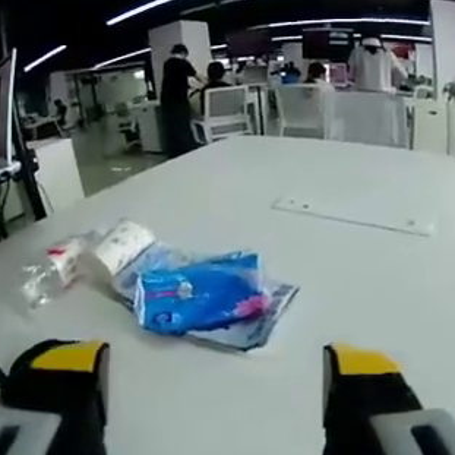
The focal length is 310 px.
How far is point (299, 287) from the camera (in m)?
0.324
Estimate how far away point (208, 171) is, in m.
0.816
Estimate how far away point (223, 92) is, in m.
2.835
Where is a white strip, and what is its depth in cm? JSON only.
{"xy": [59, 49], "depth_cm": 473.2}
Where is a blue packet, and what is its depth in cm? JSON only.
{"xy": [202, 296], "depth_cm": 32.3}
